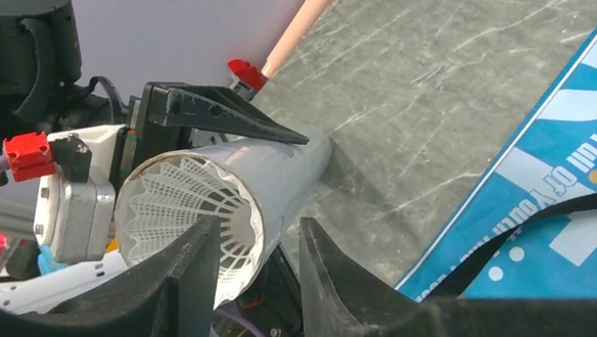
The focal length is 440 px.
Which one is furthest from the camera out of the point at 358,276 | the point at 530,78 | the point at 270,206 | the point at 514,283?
the point at 530,78

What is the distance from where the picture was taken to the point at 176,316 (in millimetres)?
83

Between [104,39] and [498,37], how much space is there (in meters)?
0.49

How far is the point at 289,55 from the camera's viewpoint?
67.8 centimetres

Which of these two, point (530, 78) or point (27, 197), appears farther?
point (27, 197)

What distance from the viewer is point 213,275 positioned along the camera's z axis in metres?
0.13

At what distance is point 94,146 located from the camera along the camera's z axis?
0.784ft

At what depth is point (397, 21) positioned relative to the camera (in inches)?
22.01

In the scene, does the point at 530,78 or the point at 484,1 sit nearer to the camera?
the point at 530,78

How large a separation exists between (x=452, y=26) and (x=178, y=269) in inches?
19.35

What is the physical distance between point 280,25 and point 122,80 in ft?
0.84

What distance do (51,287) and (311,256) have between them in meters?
0.42

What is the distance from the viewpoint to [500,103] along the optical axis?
1.453 feet

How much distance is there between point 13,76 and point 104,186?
11.8cm

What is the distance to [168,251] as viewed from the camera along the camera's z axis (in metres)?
0.11

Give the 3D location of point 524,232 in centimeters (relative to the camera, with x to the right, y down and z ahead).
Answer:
(18.9, 5.4, 38.1)

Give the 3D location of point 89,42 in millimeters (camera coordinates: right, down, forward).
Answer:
(-283, -170, 582)

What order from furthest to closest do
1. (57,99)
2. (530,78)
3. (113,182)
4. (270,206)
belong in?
(530,78)
(57,99)
(113,182)
(270,206)

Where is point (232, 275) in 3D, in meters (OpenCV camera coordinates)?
(-0.028, 0.045, 0.185)

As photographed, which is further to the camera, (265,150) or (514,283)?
(514,283)

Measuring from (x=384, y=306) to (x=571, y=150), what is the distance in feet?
1.22

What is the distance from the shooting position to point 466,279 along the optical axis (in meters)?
0.40

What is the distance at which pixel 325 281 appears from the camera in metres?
0.09
